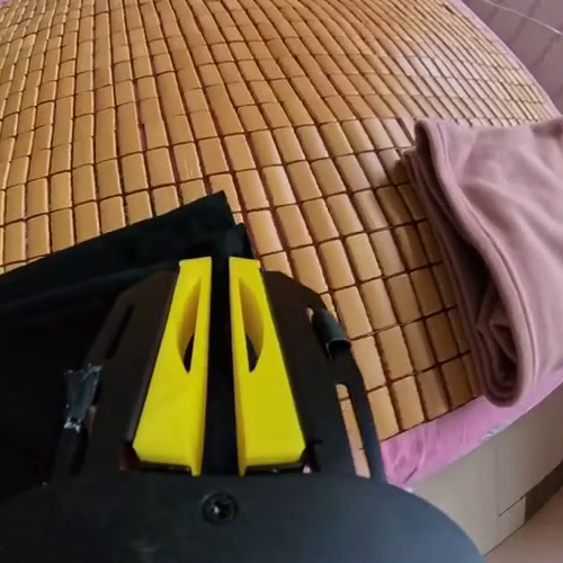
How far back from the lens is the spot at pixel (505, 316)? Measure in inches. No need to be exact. 9
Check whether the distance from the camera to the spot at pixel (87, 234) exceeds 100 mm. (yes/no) yes
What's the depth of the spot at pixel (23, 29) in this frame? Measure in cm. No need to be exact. 29
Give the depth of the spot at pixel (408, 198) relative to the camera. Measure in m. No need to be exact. 0.28
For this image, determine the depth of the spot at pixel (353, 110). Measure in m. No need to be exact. 0.31
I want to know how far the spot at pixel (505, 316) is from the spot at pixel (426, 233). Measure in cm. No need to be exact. 10
